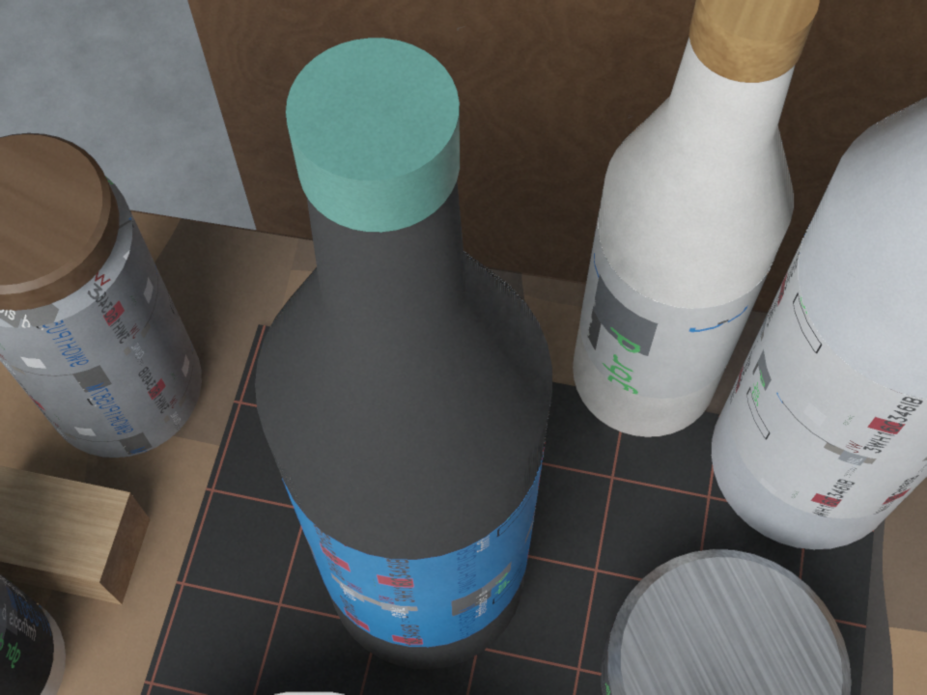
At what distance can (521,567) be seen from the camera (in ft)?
1.396

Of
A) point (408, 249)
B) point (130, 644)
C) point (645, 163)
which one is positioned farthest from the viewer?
point (130, 644)

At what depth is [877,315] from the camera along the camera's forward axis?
0.336m

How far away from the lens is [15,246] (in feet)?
1.280

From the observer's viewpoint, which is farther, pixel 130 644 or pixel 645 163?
pixel 130 644

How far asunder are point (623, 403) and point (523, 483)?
0.167 meters

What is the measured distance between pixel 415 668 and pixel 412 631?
62 mm

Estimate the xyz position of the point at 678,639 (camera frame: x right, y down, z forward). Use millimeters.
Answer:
(75, 103, 445)

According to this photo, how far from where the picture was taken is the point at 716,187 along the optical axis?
1.202ft

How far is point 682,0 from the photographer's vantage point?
83.8cm

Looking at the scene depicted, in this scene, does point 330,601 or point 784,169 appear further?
point 330,601

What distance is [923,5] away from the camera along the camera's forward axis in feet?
2.632

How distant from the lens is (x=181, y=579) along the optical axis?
0.491 meters

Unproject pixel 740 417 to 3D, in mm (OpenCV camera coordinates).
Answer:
(100, 25, 458)

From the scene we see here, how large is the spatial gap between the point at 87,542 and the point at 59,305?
0.107 meters

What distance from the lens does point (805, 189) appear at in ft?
3.299

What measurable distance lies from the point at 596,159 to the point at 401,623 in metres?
0.671

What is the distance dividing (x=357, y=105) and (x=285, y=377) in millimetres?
97

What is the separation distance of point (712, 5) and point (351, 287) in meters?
0.130

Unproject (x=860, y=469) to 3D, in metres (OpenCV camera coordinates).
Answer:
(0.130, 0.040, 0.413)

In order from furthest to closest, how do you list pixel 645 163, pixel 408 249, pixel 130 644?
pixel 130 644 > pixel 645 163 > pixel 408 249

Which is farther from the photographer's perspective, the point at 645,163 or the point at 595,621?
the point at 595,621

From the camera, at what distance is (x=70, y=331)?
0.410 meters
